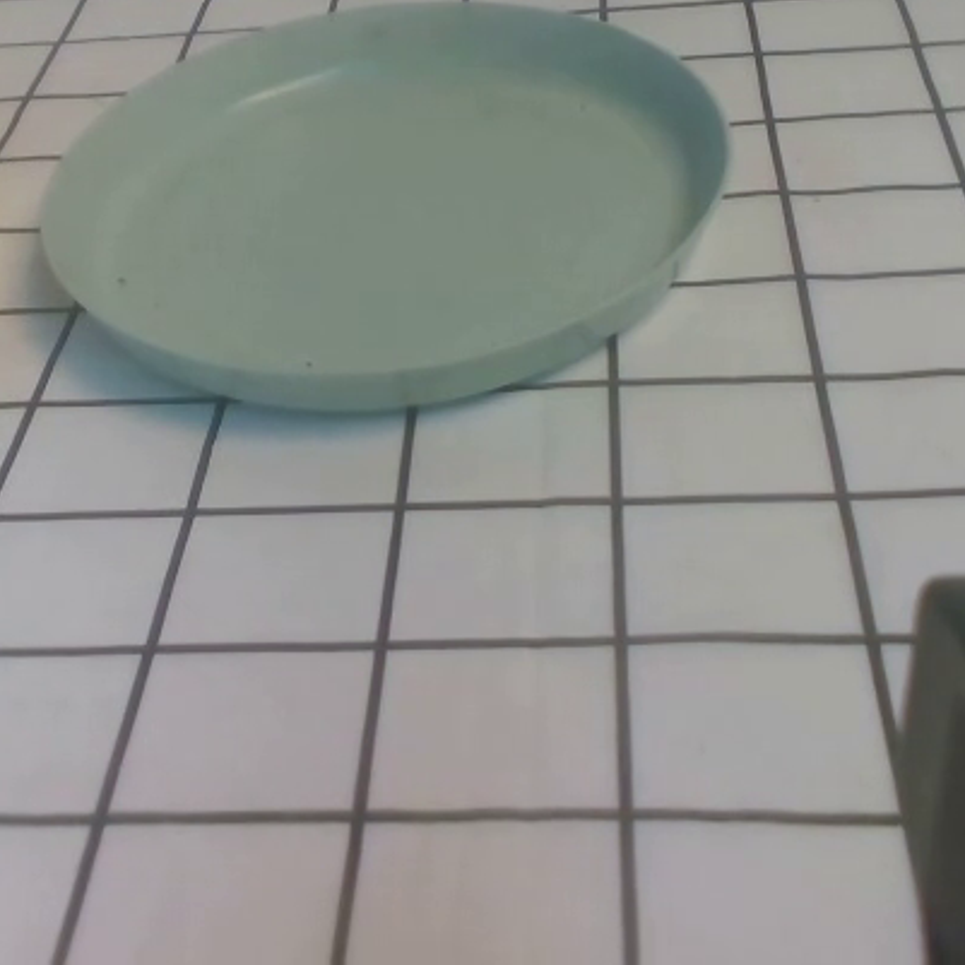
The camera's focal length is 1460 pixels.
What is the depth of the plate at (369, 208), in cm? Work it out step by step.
Actual span ≈ 18.4 cm
Edge pixels: (47, 252), (725, 162)
Span in pixels = √((725 − 47)² + (252 − 162)²) = 684 px
Distance = focal length × actual span / span in pixels = 1460 × 18.4 / 684 = 39.3 cm
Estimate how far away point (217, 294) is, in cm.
39.0
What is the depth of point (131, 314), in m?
0.383
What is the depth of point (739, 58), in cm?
47.6
